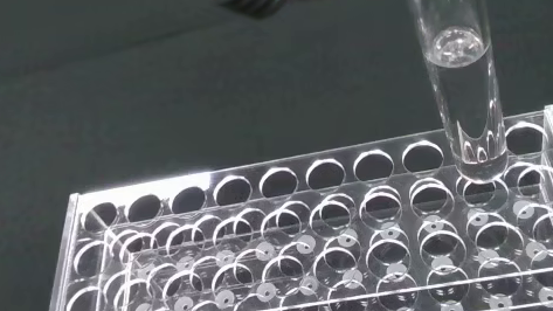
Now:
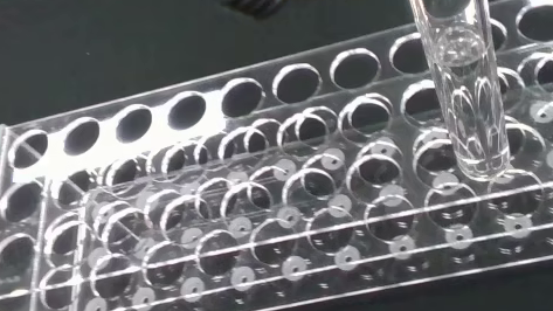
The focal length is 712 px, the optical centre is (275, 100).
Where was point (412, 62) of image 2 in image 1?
[419, 163]
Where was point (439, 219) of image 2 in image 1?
[436, 295]
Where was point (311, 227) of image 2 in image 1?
[331, 296]
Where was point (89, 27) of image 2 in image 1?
[137, 107]
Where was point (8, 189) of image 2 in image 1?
[81, 248]
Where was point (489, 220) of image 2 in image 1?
[477, 298]
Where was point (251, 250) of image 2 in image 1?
out of view
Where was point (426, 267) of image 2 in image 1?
out of view
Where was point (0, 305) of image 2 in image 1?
out of view
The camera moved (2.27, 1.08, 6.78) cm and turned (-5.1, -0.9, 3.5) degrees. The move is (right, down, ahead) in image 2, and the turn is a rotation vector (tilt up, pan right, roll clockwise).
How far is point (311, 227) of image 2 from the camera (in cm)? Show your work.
Match in image 1: (331, 296)
Lens distortion: small
Corrected for the turn = (331, 296) rotated by (5.1, 0.9, -3.5) degrees = (351, 226)
Disparity in x = 351 − 311 = 40 px
Pixels from centre = 351 − 275 = 76 px
Depth = (focal length × move right − pixels from centre × move ahead) / disparity = (712 × 2.27 − 76 × 6.78) / 40 = (1616.24 − 515.28) / 40 = 1100.96 / 40 = 27.5 cm
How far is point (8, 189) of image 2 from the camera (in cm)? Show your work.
Match in image 1: (81, 248)
Lens distortion: small
Corrected for the turn = (81, 248) rotated by (5.1, 0.9, -3.5) degrees = (103, 193)
Disparity in x = 103 − 8 = 95 px
Pixels from centre = 103 − 275 = -172 px
Depth = (focal length × move right − pixels from centre × move ahead) / disparity = (712 × 2.27 − (-172) × 6.78) / 95 = (1616.24 − (-1166.16)) / 95 = 2782.4 / 95 = 29.3 cm
